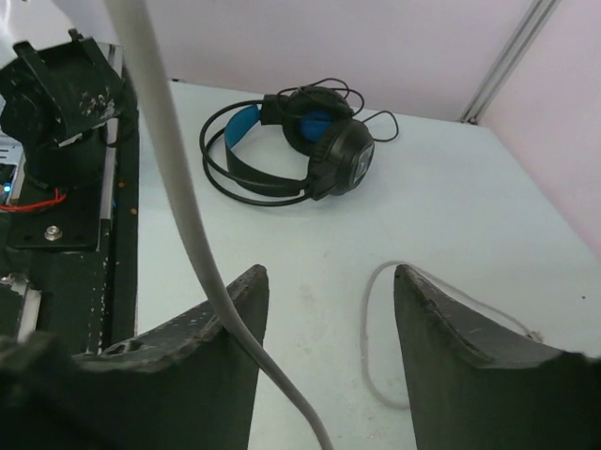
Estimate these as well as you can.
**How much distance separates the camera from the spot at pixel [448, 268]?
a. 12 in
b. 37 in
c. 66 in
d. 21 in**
d

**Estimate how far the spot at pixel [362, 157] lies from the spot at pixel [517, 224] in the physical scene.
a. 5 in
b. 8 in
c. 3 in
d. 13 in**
d

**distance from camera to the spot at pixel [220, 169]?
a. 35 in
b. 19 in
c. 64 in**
b

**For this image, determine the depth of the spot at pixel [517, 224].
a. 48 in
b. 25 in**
b

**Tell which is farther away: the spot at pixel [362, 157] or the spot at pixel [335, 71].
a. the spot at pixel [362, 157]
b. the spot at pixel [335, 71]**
b

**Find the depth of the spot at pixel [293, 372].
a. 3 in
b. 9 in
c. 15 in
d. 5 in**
c

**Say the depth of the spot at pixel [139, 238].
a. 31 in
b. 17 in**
b

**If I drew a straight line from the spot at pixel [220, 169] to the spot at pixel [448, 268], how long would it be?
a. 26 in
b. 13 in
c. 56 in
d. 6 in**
b

